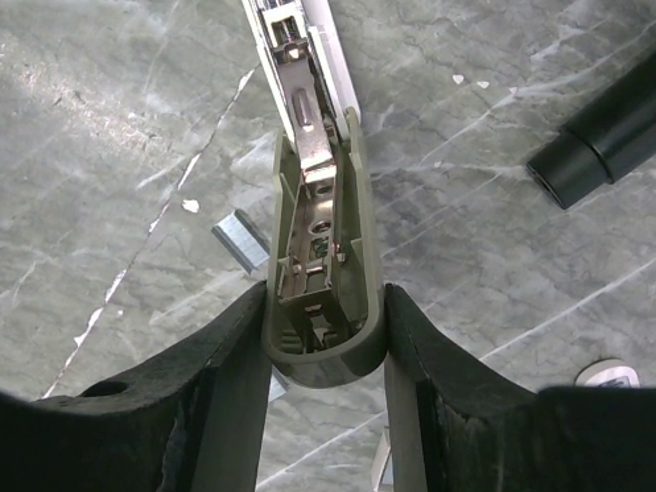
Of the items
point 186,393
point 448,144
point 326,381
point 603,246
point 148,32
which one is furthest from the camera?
point 603,246

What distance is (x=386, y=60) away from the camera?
0.201 meters

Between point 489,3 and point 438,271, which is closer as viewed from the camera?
point 489,3

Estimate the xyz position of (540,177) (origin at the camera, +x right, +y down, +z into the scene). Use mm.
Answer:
(86, -28, 205)

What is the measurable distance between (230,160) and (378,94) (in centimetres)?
6.6

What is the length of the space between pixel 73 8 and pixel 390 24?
0.118m

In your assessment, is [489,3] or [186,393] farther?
[489,3]

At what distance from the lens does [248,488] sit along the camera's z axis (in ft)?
0.362

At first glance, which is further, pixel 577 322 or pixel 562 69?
pixel 577 322

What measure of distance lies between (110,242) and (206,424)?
0.167 meters

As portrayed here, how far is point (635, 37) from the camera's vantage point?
20.2 centimetres

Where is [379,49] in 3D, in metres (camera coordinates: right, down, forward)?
(0.020, -0.077, 0.200)

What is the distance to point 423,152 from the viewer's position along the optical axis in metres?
0.216

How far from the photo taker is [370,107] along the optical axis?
20.8 centimetres

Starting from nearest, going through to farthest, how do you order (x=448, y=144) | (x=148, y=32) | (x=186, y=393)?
1. (x=186, y=393)
2. (x=148, y=32)
3. (x=448, y=144)

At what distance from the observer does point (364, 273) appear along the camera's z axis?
127mm

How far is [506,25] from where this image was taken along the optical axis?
0.198 metres

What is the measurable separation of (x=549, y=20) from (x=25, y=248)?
23.6cm

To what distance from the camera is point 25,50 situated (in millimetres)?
195

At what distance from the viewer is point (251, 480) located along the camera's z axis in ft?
0.372

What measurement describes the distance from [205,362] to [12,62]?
0.171 m

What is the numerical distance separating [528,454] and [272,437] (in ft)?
0.818

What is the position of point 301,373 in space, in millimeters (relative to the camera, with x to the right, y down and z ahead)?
(-6, 29, 119)
